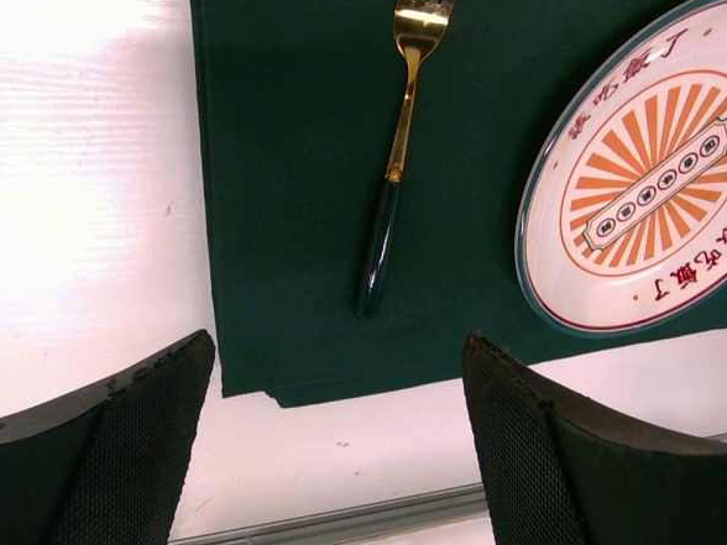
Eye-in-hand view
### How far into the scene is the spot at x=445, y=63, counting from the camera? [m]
~0.217 m

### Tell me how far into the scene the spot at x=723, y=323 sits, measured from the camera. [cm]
~38.8 cm

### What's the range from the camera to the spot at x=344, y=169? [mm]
~230 mm

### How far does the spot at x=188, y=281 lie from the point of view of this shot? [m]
~0.245 m

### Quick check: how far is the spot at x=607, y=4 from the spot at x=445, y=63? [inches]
~3.2 in

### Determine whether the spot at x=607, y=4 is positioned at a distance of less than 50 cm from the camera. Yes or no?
yes

